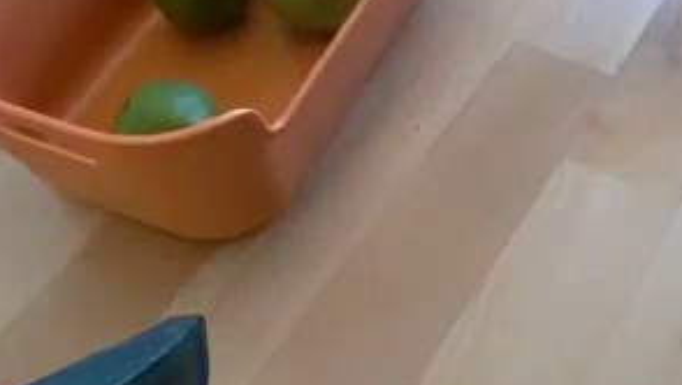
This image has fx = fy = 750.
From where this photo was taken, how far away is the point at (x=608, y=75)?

12.0 inches

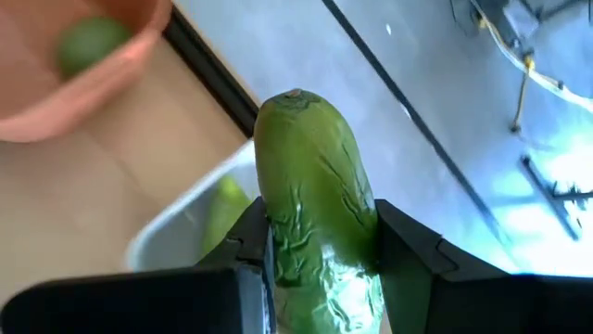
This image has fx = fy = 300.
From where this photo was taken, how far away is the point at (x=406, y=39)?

69.5 inches

